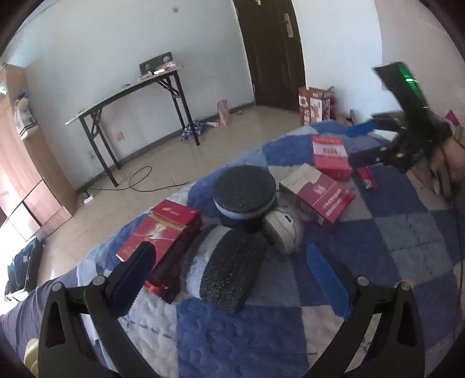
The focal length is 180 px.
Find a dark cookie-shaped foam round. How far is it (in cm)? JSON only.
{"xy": [246, 189], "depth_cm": 18.6}
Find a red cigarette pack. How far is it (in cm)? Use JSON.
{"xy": [317, 194], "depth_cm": 19.7}
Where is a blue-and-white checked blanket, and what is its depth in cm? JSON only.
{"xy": [250, 340], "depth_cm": 11.8}
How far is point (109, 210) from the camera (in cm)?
109.3
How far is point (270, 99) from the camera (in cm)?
198.3
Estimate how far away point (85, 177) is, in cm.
138.4
